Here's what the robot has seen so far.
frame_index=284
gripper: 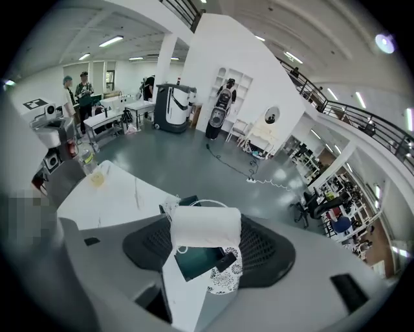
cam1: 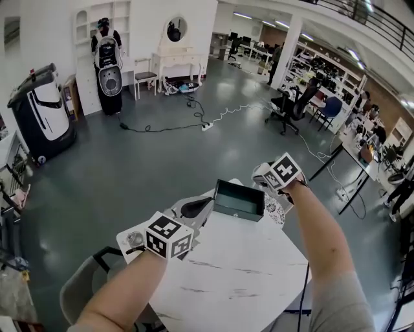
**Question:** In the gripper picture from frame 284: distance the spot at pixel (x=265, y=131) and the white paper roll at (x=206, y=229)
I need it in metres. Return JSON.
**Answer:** {"result_m": 3.20}

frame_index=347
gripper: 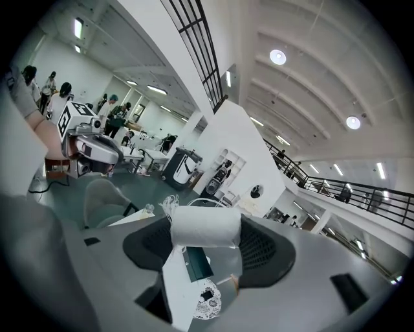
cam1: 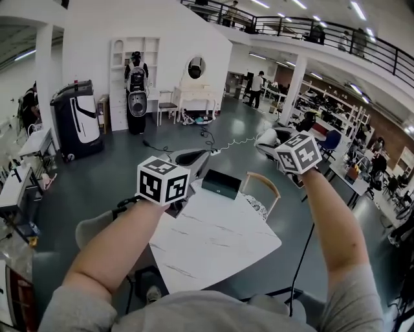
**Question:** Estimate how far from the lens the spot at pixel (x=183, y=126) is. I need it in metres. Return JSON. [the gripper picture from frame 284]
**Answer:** {"result_m": 2.24}

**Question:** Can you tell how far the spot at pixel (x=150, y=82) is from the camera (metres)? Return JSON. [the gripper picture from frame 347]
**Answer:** {"result_m": 2.84}

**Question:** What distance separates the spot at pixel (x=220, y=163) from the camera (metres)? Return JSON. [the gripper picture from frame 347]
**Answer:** {"result_m": 3.49}

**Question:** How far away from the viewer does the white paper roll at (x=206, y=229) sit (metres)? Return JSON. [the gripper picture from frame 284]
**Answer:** {"result_m": 0.08}

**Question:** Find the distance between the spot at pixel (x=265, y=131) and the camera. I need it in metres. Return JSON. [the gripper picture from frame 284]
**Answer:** {"result_m": 2.57}

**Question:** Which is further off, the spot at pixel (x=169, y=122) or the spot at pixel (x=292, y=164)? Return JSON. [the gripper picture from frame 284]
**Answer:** {"result": "spot at pixel (x=292, y=164)"}

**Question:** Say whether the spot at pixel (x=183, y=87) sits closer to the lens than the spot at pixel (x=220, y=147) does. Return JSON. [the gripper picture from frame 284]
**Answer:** {"result": true}

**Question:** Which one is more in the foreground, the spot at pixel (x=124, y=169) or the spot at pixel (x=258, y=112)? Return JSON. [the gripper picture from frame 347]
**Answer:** {"result": "spot at pixel (x=124, y=169)"}

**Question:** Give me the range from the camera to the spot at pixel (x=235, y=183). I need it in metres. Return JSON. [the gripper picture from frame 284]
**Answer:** {"result_m": 1.69}

